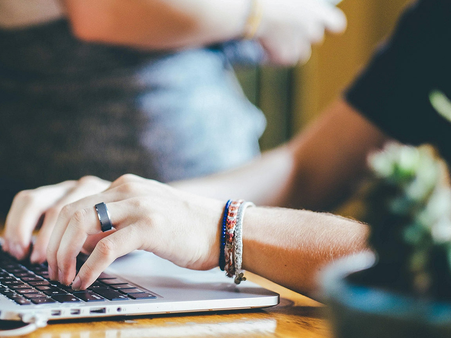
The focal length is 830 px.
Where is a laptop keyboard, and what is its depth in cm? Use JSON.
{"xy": [47, 289], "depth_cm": 63.9}
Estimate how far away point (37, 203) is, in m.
0.762
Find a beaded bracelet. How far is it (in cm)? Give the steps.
Location: (233, 239)
Endpoints: (234, 281), (235, 200)
Apparent size = √((235 - 234)² + (281 - 200)²) = 81 px
Physical size ≈ 6.7 cm
Distance = focal length · physical size / apparent size = 830 · 6.7 / 81 = 68.7 cm
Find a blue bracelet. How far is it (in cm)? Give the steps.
Location: (224, 237)
Endpoints: (221, 270), (228, 200)
Apparent size = √((228 - 221)² + (270 - 200)²) = 70 px
Physical size ≈ 5.9 cm
Distance = focal length · physical size / apparent size = 830 · 5.9 / 70 = 70.0 cm
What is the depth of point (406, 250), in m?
0.406
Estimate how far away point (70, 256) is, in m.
0.645
